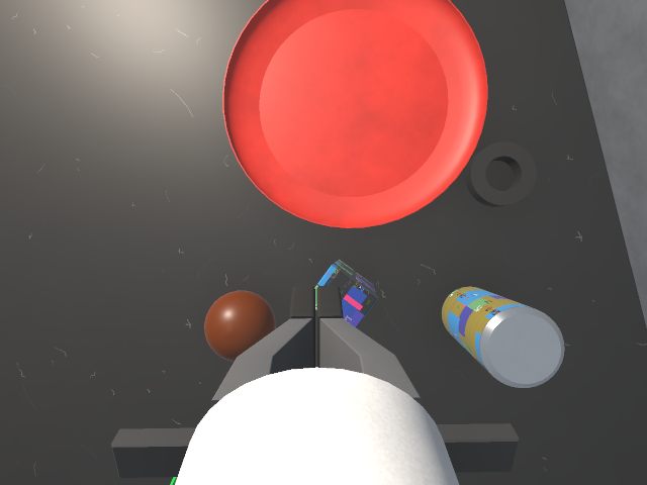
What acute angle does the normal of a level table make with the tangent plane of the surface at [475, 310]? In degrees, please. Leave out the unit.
0
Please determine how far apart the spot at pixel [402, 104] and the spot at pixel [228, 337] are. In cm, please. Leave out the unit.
27.3
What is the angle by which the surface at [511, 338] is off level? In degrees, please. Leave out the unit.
0
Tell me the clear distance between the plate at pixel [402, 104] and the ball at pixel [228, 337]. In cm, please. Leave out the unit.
8.2
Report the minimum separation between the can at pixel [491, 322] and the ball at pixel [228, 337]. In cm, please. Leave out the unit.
15.7
